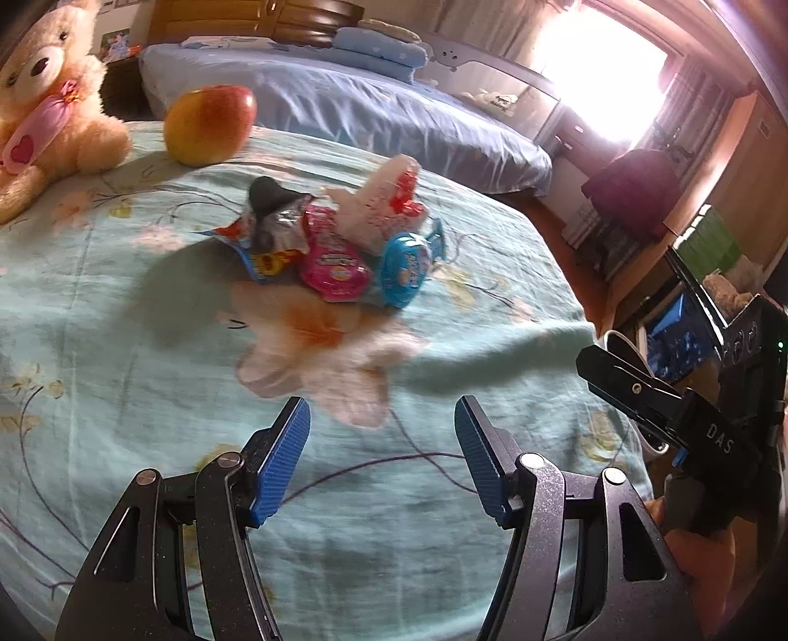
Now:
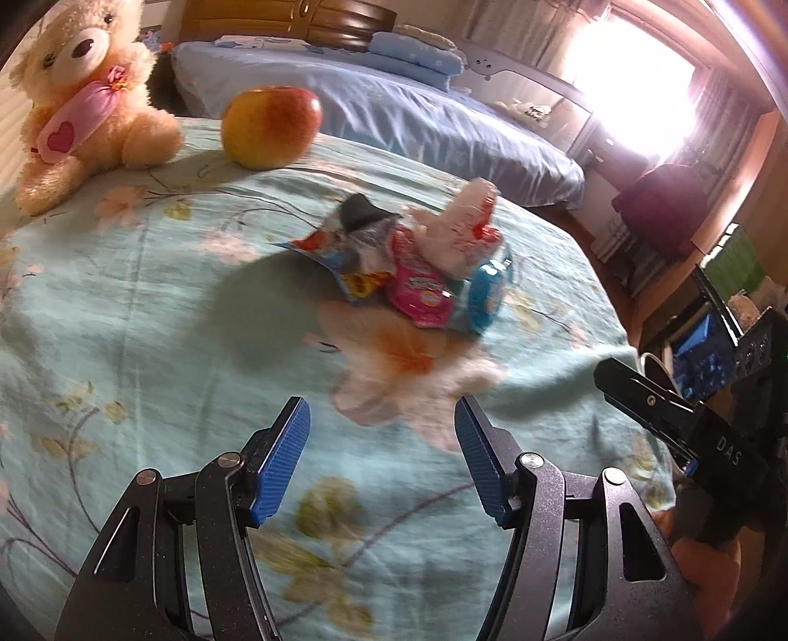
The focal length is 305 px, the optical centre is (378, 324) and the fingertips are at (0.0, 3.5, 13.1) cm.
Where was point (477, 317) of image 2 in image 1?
[393, 290]
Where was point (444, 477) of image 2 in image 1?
[346, 451]
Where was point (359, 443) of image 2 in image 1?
[258, 413]
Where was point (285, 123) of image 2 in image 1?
[218, 120]
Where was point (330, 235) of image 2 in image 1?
[246, 220]
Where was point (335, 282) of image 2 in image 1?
[242, 262]
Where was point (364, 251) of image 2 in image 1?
[279, 233]
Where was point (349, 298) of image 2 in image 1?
[256, 276]
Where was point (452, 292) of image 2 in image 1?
[367, 267]
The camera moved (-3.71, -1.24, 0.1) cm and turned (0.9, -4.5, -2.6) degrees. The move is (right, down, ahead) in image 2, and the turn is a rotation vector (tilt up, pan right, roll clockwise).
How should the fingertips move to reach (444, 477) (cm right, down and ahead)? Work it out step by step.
In image 1: (346, 451)
Lens distortion: too large to triangulate
Depth by eye ≈ 12.6 cm
Right of the camera ≈ 3.0 cm
Down from the camera ≈ 7.1 cm
Offset = (right, down, depth) − fingertips = (3.0, 7.1, 12.6) − (0.0, 3.5, 13.1) = (3.0, 3.6, -0.5) cm
If I closed now, would that point be between the fingertips? no
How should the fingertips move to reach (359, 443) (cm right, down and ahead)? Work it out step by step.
In image 1: (258, 413)
Lens distortion: too large to triangulate
Depth by eye ≈ 12.6 cm
Right of the camera ≈ -0.8 cm
Down from the camera ≈ 5.2 cm
Offset = (right, down, depth) − fingertips = (-0.8, 5.2, 12.6) − (0.0, 3.5, 13.1) = (-0.8, 1.7, -0.5) cm
If I closed now, would that point be between the fingertips? maybe
